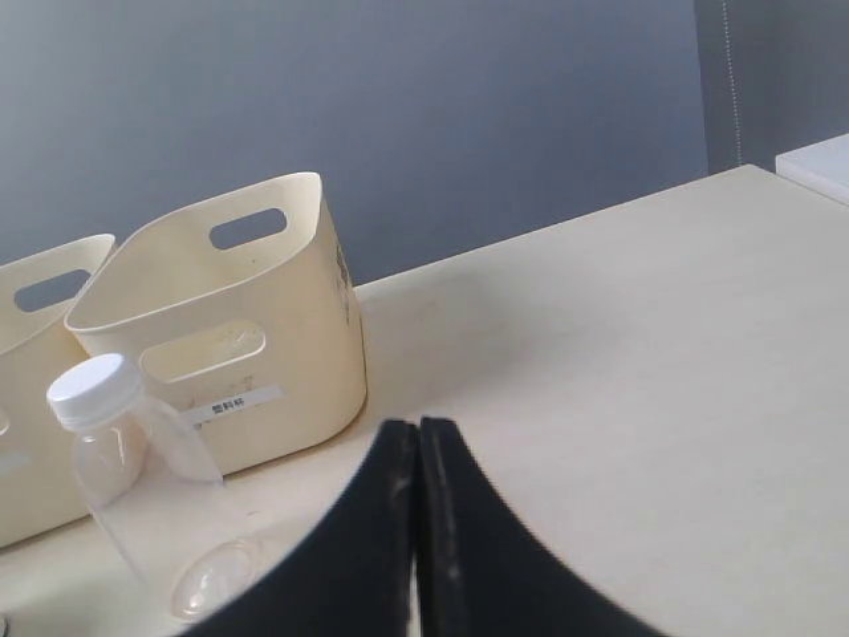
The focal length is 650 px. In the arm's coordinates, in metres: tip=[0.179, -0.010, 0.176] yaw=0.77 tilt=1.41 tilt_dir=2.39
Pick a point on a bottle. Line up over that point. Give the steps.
Bottle: pixel (147, 483)
Going straight down, the gripper lands: below the picture
Error right in the picture ≈ -0.176 m
Error up in the picture ≈ 0.149 m
Picture right, in the arm's axes = (cos(yaw), sin(yaw)) = (cos(0.77), sin(0.77)) = (0.718, 0.696)
Picture up, in the arm's axes = (-sin(yaw), cos(yaw)) = (-0.696, 0.718)
Move = error right × picture right + error up × picture up = -0.176 × (0.718, 0.696) + 0.149 × (-0.696, 0.718) = (-0.230, -0.016) m
Target = tip + move = (0.179, -0.010) + (-0.230, -0.016) = (-0.051, -0.026) m
Distance to move = √((-0.230)² + (-0.016)²) = 0.231 m
Already lined up (within 0.02 m)? 0.231 ≥ 0.02, so no
